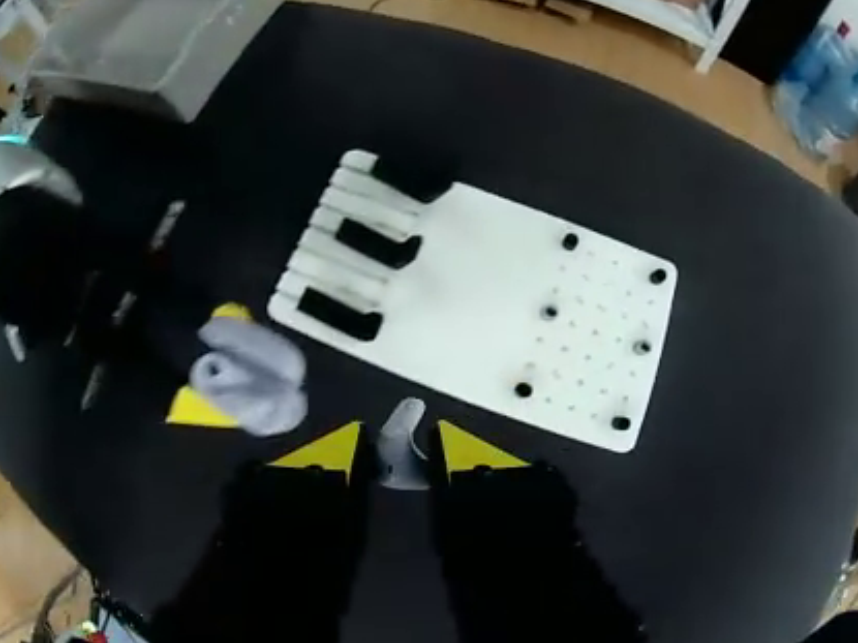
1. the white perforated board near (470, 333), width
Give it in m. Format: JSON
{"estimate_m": 0.156}
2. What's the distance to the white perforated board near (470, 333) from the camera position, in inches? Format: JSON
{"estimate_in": 12.3}
